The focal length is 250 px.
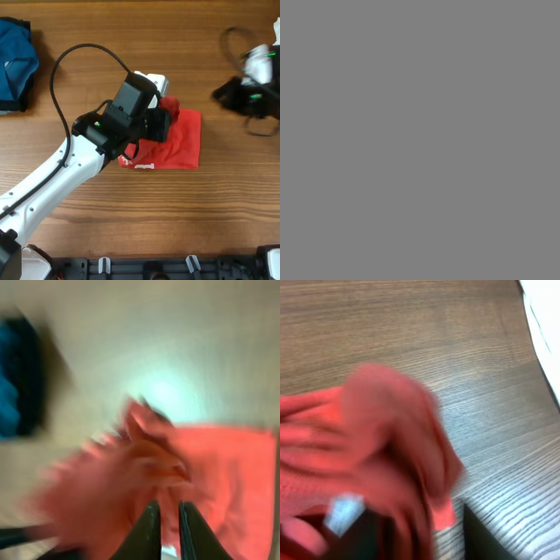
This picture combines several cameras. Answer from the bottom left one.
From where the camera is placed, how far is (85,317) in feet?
1.519

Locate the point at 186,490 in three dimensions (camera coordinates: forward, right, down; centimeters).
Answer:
(29.3, 5.5, 8.3)

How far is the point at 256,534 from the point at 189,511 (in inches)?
8.29

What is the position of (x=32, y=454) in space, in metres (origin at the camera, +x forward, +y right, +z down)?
(0.592, -0.231, 0.076)

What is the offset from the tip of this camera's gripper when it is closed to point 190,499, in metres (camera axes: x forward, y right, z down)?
(0.196, 0.046, 0.059)

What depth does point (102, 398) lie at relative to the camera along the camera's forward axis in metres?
0.427

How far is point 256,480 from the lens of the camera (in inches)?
9.53

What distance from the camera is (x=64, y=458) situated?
0.505 m

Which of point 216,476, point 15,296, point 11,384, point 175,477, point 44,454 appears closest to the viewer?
point 216,476

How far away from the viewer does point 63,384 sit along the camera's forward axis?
0.509 m

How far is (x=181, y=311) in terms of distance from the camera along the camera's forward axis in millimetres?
318

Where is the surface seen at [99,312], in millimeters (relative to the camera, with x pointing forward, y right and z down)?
(437, -67, -182)

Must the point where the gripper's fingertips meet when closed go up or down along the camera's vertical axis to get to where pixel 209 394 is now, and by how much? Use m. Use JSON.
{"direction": "up", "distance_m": 0.064}

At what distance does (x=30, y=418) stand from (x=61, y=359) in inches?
5.23

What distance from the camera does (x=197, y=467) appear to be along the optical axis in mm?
287

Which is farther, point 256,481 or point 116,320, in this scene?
point 116,320

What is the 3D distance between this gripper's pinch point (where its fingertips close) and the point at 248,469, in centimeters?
18.4

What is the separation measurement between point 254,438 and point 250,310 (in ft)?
0.448

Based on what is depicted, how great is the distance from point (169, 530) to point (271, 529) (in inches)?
4.60

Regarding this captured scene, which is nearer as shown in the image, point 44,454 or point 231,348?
point 231,348

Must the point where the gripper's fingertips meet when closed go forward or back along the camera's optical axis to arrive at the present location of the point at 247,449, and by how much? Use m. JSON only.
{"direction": "forward", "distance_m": 0.155}

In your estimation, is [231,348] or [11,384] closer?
[231,348]

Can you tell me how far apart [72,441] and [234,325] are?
34.5cm

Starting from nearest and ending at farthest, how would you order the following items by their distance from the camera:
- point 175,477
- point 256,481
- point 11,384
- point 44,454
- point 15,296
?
point 256,481, point 175,477, point 11,384, point 44,454, point 15,296

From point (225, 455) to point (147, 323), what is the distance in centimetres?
21.5

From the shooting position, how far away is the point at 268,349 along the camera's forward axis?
24.2 cm

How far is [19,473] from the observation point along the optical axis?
63.7 centimetres
